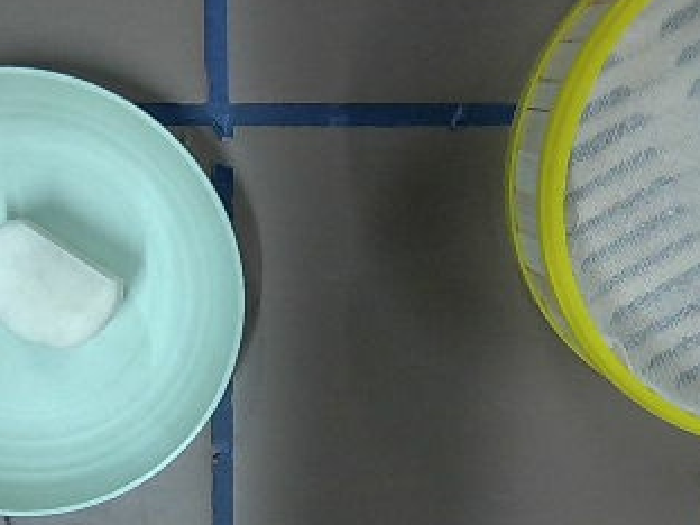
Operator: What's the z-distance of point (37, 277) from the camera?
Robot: 454 mm.
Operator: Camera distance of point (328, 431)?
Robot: 501 mm.
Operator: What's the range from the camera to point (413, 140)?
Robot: 480 mm.
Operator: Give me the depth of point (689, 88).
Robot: 441 mm.
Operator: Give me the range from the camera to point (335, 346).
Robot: 494 mm.
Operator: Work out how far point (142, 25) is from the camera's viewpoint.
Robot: 460 mm.
